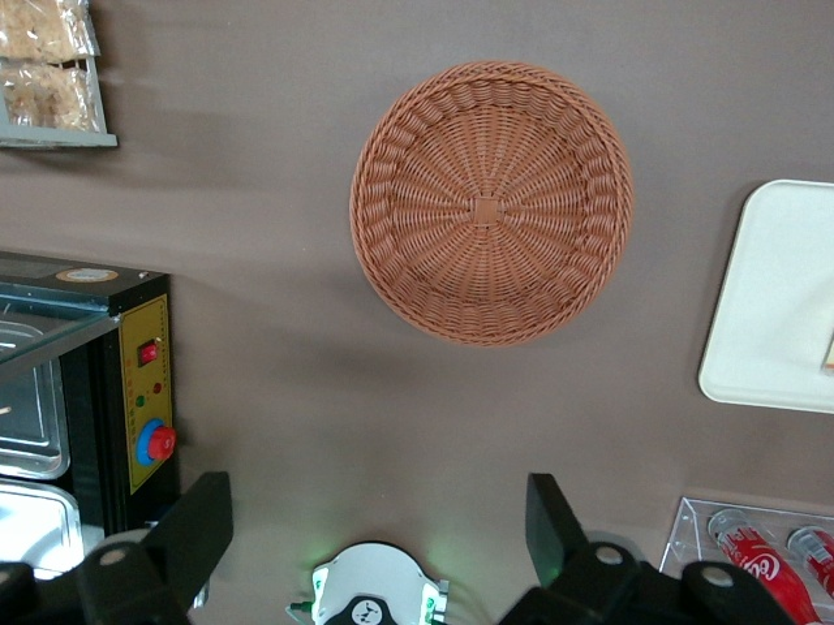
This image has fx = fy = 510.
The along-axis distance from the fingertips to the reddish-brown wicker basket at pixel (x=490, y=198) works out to forty-two centimetres.
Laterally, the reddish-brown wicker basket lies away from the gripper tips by nine centimetres right.
